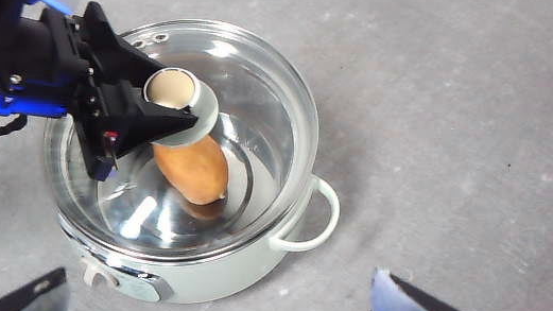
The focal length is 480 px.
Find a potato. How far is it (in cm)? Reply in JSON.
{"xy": [195, 168], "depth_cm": 44.1}
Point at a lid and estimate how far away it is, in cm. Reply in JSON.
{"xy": [132, 212], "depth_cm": 50.7}
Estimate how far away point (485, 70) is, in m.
0.601
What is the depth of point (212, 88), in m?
0.488
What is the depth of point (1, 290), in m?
0.509
